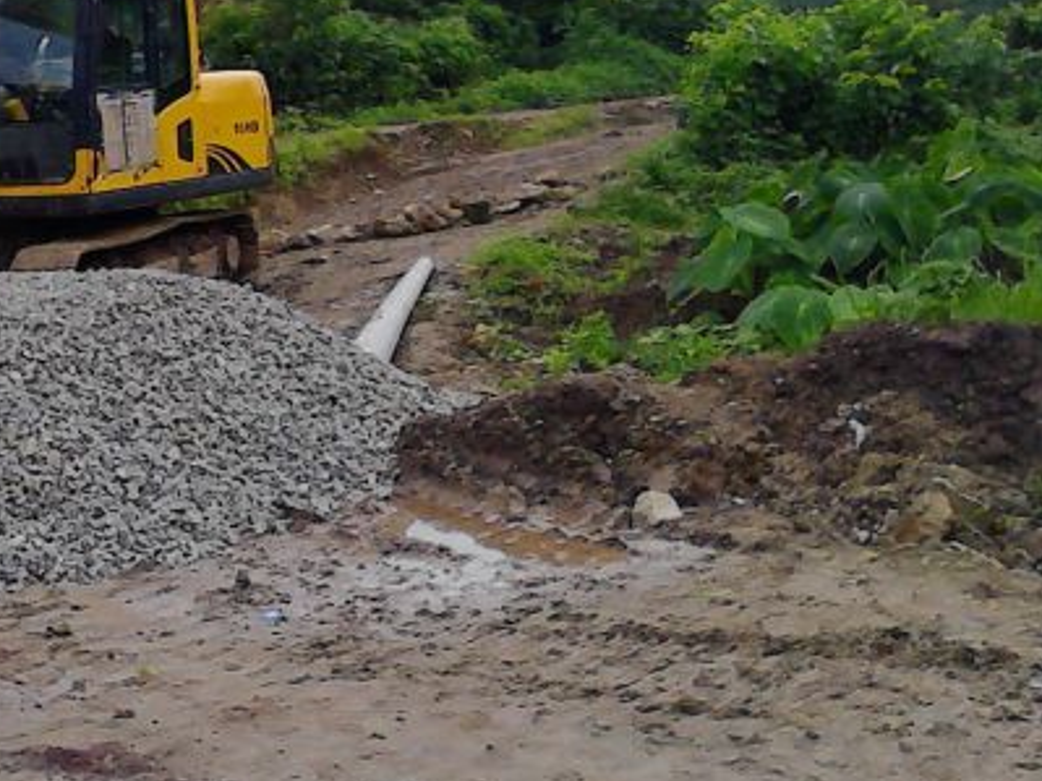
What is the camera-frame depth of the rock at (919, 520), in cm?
621.9
